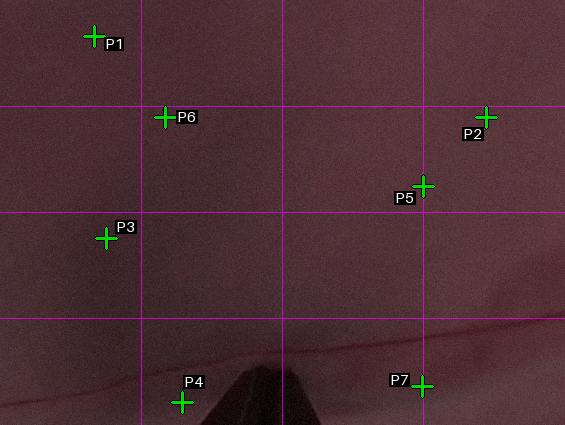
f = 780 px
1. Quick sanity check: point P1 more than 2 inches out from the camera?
yes
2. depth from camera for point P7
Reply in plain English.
It's about 6 inches away.
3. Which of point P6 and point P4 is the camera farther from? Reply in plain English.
Point P4 is further.
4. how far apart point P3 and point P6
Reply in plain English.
approx 1 inch
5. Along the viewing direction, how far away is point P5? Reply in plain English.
It's 5 inches away.
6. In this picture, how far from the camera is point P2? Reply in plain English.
Around 5 inches.
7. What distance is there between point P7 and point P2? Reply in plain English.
Around 2 inches.
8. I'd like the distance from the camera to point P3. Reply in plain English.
It's 5 inches away.
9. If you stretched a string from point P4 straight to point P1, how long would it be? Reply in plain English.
Around 3 inches.
